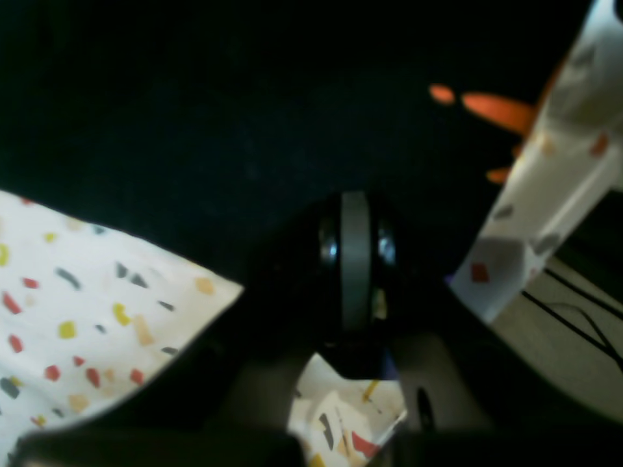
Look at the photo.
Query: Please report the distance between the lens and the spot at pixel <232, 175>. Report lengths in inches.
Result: I'd say 5.9 in.
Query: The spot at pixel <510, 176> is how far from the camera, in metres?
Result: About 0.121 m from the camera.
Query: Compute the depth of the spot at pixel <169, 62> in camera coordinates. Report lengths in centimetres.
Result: The spot at pixel <169, 62> sits about 14.5 cm away.
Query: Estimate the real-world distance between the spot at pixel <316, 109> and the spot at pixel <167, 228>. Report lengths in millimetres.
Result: They're about 84 mm apart.
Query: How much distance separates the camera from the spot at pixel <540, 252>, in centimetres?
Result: Close to 11.9 cm.
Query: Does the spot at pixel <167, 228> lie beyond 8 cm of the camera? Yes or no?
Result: yes
